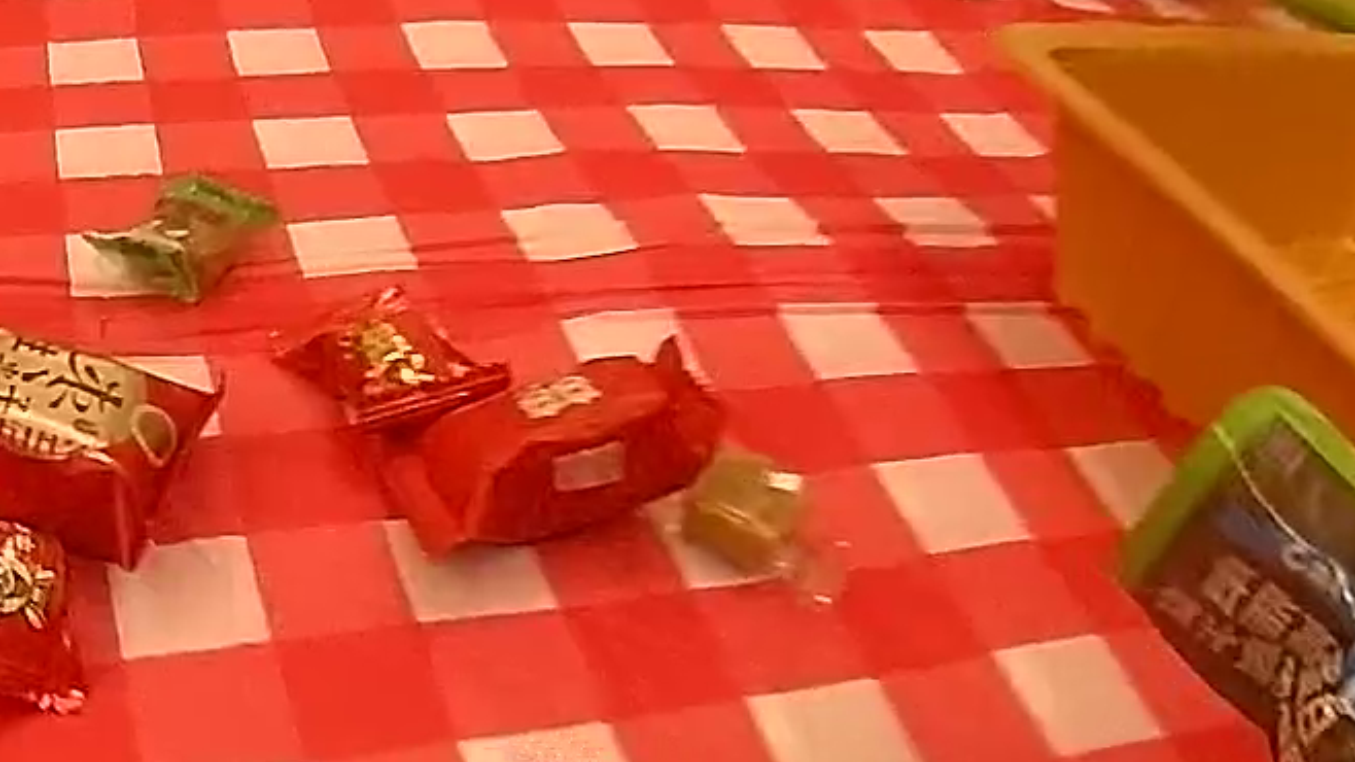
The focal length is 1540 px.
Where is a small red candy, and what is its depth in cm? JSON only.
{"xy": [612, 435], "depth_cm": 28.9}
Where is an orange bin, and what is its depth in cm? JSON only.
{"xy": [1310, 213], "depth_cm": 44.1}
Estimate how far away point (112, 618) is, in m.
0.27
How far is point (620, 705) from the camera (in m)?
0.28
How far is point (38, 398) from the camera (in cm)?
27.4
